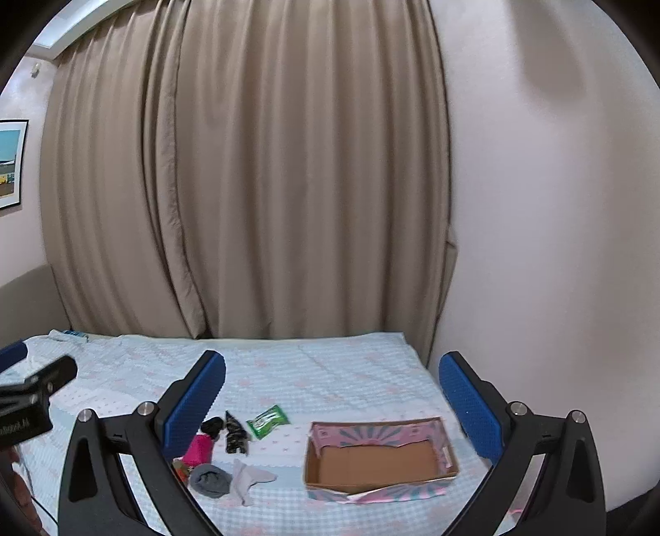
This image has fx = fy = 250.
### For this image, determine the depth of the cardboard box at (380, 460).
19.3 inches

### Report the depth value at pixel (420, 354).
42.2 inches

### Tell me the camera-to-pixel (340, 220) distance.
35.5 inches

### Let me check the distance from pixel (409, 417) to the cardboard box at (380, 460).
6.6 inches

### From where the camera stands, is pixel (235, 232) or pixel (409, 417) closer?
pixel (409, 417)

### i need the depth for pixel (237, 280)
37.5 inches

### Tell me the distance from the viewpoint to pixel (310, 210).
35.5 inches

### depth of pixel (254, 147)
32.2 inches

